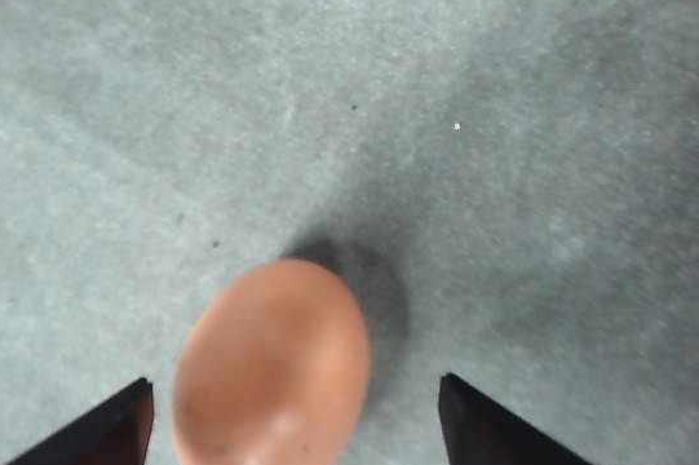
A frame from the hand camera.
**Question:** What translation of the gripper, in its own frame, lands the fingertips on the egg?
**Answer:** left: 0.6 centimetres; up: 0.8 centimetres; back: 0.4 centimetres

